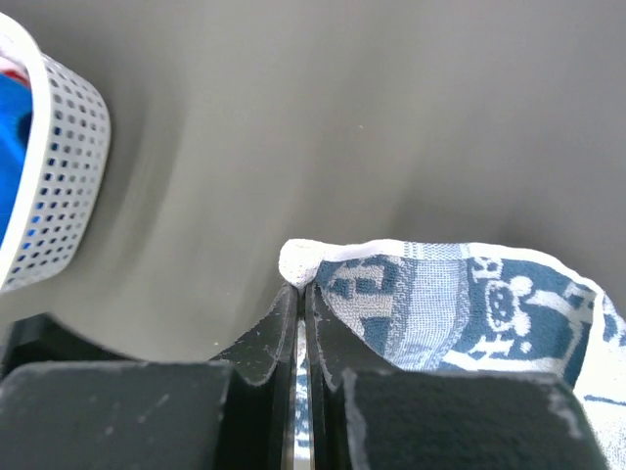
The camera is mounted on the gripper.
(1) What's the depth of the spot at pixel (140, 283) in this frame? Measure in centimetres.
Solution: 34.5 centimetres
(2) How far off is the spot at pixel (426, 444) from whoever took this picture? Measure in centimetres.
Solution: 3.0 centimetres
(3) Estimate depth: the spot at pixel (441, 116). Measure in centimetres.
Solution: 26.0 centimetres
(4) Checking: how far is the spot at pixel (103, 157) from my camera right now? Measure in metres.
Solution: 0.330 metres
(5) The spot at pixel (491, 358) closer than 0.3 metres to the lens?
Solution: yes
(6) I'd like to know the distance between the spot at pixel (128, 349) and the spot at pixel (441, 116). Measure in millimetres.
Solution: 332 millimetres
